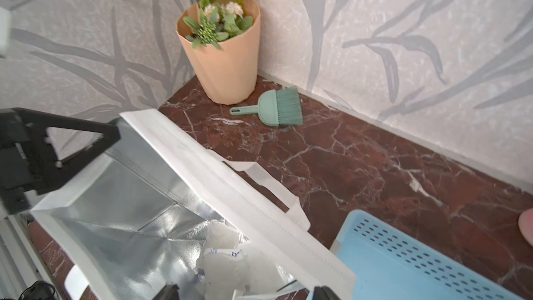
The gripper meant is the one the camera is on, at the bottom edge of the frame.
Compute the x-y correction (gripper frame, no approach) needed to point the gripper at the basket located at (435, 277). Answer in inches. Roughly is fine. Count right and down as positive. 12, 8
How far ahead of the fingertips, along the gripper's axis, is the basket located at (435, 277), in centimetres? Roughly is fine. 18
